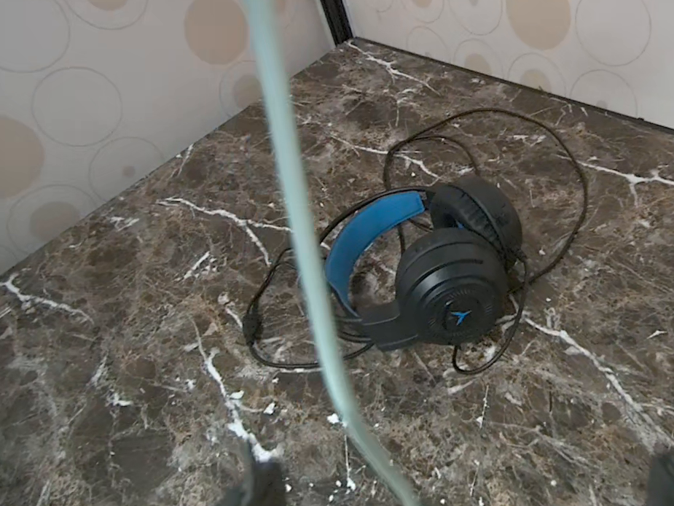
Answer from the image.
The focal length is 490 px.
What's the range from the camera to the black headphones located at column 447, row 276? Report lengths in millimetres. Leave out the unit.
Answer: 393
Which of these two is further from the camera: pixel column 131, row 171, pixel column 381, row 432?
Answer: pixel column 131, row 171
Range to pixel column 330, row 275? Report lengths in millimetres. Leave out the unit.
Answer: 512
